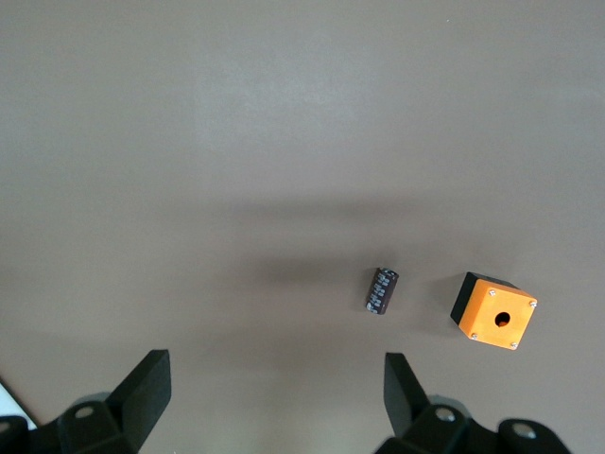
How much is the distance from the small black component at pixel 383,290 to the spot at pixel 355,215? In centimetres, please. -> Approx. 11.4cm
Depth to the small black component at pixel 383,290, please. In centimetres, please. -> Approx. 51.8cm
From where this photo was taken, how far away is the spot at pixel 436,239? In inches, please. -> Approx. 20.8in
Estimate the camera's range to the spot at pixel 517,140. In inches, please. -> Approx. 19.6in
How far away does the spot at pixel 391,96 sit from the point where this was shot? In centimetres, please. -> Approx. 48.2cm
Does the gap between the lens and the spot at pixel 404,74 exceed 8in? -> Yes
